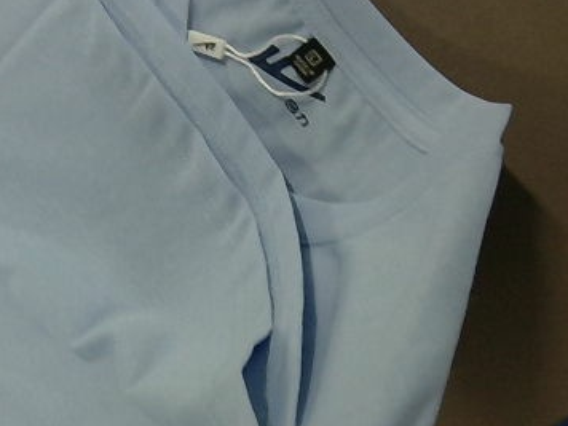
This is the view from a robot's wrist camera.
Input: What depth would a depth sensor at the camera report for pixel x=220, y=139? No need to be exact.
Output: Pixel x=220, y=139 sits 0.32 meters from the camera.
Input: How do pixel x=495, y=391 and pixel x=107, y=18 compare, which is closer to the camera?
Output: In the comparison between pixel x=495, y=391 and pixel x=107, y=18, the closer to the camera is pixel x=495, y=391.
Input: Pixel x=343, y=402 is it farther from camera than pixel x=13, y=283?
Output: No.
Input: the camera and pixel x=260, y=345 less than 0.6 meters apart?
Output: Yes.
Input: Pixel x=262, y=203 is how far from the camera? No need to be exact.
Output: In camera coordinates, pixel x=262, y=203 has a depth of 0.31 meters.
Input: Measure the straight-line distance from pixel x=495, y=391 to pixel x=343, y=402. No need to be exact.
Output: Straight-line distance, pixel x=495, y=391 to pixel x=343, y=402: 0.13 meters.
